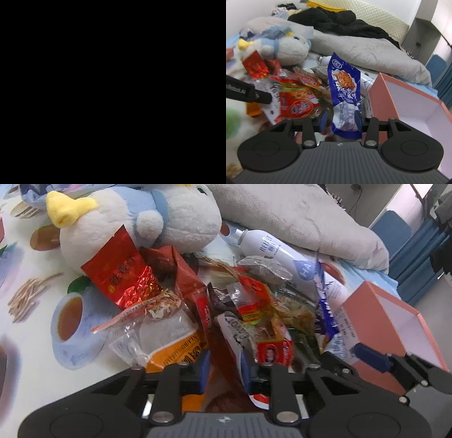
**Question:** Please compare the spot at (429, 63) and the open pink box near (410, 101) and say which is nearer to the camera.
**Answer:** the open pink box near (410, 101)

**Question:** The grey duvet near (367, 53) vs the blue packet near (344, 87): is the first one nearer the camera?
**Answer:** no

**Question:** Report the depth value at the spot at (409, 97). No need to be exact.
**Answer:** 10 in

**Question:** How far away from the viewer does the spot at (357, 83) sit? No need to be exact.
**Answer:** 11 in

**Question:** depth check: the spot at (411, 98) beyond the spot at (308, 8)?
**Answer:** no

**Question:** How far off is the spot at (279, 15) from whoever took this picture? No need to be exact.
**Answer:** 29 in

